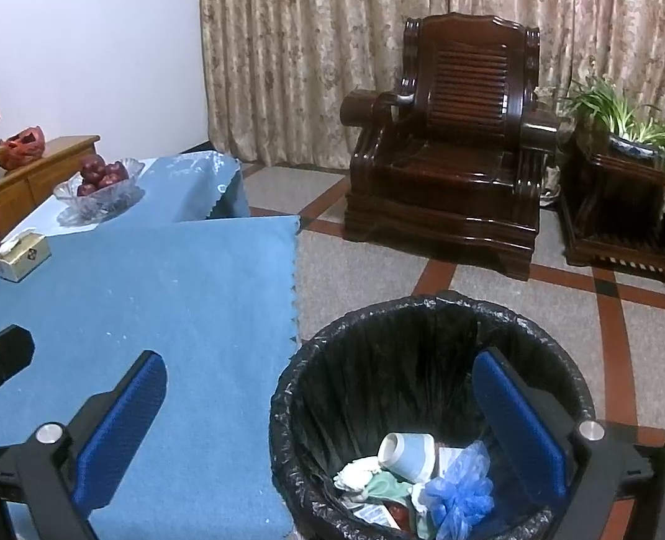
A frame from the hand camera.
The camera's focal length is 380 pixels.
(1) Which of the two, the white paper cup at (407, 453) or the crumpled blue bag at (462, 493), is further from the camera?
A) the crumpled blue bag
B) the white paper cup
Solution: B
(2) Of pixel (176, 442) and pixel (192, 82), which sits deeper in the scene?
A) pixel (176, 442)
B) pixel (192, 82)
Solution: B
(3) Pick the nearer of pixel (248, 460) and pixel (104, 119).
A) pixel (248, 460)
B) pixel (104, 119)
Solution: A
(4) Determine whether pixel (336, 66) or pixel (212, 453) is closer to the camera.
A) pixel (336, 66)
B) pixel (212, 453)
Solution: B
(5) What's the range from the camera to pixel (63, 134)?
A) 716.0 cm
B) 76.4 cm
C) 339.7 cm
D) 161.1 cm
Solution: D
